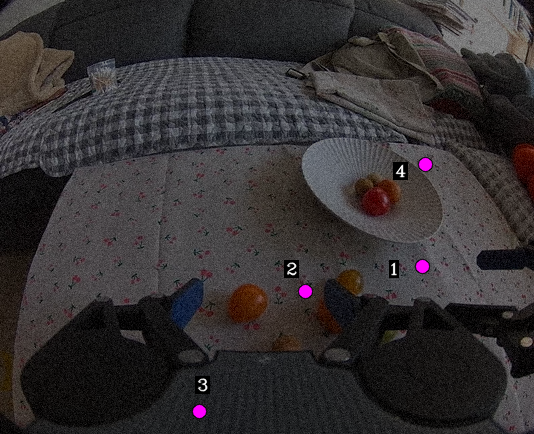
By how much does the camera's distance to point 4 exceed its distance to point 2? Point 4 sits deeper in the scene than point 2, by 0.179 m.
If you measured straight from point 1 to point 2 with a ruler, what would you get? Straight-line distance, point 1 to point 2: 0.163 m.
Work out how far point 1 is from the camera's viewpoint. Relative to the camera, point 1 sits at a depth of 0.268 m.
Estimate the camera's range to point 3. Point 3 sits 0.040 m from the camera.
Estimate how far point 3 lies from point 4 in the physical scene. In the real scene, point 4 and point 3 are separated by 0.537 m, point to point.
